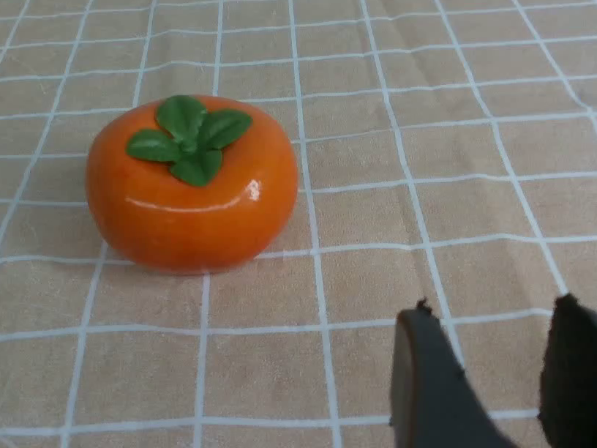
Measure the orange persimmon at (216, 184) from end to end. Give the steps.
Real size ~ 8.3 cm
Endpoints: (86, 181), (297, 187)
Size in the image = sqrt((297 - 86)**2 + (187 - 181)**2) = 211 px
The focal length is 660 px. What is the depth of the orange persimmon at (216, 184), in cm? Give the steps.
Distance from the camera = focal length * real size / size in the image = 660 * 8.3 / 211 = 26.0 cm
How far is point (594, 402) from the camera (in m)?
0.092
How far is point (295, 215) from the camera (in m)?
0.302
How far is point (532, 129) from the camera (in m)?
0.328
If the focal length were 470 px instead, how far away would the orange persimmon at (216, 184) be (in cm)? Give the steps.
Distance from the camera = focal length * real size / size in the image = 470 * 8.3 / 211 = 18.5 cm
